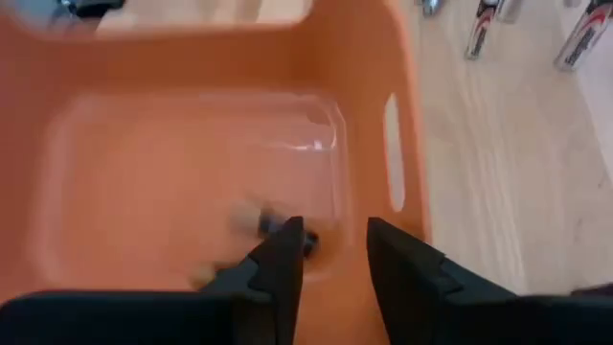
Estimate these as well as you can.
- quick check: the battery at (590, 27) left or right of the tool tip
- Right, that's it.
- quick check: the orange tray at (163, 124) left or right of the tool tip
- Left, that's it.
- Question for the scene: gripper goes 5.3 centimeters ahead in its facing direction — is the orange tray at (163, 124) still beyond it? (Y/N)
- Y
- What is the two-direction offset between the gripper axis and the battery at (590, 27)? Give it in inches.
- Move the gripper 5.8 inches to the right and 2.8 inches up.
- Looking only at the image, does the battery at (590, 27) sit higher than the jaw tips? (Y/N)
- Y.
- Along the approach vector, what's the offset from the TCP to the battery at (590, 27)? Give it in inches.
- 3.8 inches ahead.
